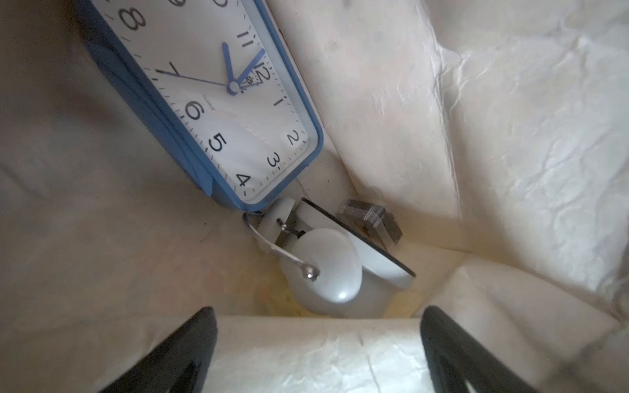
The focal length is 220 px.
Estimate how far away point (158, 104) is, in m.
0.124
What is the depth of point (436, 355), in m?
0.084
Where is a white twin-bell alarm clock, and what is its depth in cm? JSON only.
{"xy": [327, 269], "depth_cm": 13.0}
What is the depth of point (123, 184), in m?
0.147
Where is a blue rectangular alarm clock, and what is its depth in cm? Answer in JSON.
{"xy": [218, 102], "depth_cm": 15.0}
